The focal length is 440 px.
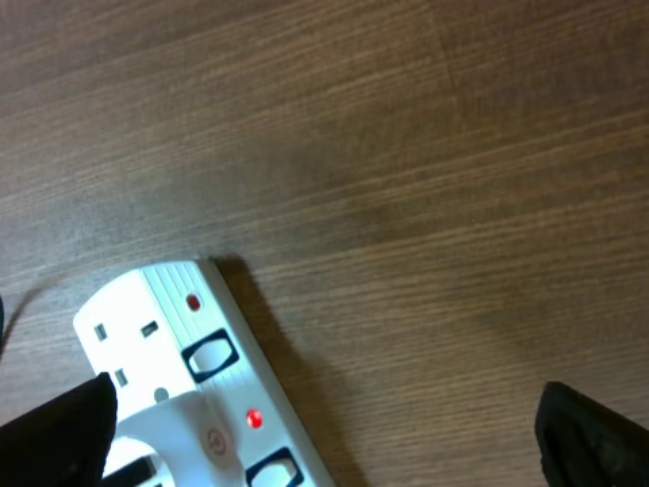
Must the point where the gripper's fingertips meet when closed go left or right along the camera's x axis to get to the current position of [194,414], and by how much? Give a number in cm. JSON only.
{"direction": "left", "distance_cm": 4.7}

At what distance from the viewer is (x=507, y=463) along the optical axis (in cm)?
17.0

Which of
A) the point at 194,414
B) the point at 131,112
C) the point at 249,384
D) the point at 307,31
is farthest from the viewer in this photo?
the point at 131,112

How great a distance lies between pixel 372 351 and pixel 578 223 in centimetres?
9.6

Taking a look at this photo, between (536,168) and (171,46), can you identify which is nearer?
(536,168)

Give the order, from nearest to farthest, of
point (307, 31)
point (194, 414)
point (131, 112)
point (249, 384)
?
point (194, 414) < point (249, 384) < point (307, 31) < point (131, 112)

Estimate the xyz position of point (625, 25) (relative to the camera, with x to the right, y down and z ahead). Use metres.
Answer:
(0.116, -0.084, 0.166)

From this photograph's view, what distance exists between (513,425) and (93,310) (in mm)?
183

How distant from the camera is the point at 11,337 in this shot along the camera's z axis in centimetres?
23.9

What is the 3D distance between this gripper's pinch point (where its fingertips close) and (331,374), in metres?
0.10

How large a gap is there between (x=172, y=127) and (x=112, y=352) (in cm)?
11.0

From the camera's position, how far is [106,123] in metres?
0.23

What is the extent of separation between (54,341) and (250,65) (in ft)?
0.57

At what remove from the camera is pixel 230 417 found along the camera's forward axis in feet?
0.58

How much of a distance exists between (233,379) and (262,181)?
3.45 inches

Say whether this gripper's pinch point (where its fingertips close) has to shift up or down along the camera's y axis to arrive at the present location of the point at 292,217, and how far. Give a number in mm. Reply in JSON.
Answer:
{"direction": "up", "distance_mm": 46}

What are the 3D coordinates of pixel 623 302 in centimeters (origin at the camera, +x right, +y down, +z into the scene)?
(11.2, 2.2, 16.2)

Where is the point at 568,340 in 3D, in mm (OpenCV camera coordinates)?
(93, 37, 166)

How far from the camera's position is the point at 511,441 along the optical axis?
170mm

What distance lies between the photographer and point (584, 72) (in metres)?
0.17

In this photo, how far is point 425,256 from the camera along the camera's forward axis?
181 millimetres

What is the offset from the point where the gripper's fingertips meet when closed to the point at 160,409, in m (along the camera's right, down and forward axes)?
(-0.058, 0.024, 0.060)

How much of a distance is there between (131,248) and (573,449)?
20.3cm

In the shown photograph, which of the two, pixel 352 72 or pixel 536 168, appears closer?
pixel 536 168

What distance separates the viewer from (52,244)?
0.23 meters

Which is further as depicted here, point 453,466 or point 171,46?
point 171,46

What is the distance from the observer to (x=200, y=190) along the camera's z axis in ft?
0.69
